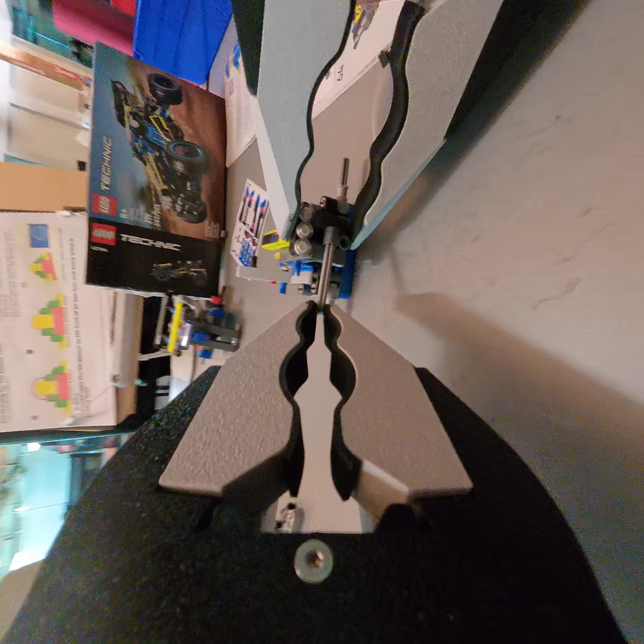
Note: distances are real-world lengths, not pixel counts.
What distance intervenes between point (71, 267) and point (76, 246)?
2.8 centimetres

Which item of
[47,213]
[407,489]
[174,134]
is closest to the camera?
[407,489]

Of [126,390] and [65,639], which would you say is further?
[126,390]

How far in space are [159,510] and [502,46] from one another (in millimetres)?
164

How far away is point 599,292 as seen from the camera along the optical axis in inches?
3.95

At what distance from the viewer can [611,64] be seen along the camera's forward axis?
0.343ft

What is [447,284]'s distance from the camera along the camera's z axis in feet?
0.472

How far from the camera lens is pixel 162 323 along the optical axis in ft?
1.150

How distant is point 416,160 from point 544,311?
0.077 meters

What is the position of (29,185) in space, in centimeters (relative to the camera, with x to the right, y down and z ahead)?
(-37.7, -17.3, 42.0)

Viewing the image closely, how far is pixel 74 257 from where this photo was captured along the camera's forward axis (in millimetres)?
421

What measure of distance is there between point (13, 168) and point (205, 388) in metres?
0.535

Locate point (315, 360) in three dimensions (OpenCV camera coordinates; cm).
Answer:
(-0.5, 2.8, 22.4)

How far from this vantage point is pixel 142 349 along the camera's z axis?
0.620 metres

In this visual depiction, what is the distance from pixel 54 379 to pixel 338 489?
1.609 ft

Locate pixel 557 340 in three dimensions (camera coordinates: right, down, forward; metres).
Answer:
(0.078, 0.007, 0.108)

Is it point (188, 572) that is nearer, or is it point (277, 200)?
point (188, 572)

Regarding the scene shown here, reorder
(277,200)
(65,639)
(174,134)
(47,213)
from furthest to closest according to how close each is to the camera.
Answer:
(47,213)
(174,134)
(277,200)
(65,639)

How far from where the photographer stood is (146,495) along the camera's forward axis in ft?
0.197

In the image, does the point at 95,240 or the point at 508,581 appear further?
the point at 95,240

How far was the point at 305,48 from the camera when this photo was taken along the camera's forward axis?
4.24 inches

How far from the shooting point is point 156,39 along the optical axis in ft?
1.532

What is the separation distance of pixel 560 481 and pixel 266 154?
0.517 ft
